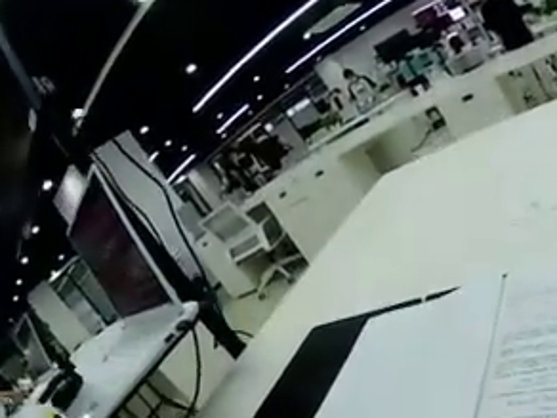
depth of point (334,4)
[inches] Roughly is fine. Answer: 224 inches
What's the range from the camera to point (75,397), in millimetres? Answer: 613 millimetres
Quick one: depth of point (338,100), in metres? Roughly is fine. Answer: 5.59 metres
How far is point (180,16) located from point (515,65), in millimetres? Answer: 3425 millimetres
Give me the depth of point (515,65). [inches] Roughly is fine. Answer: 75 inches
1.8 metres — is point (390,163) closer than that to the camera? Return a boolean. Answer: false
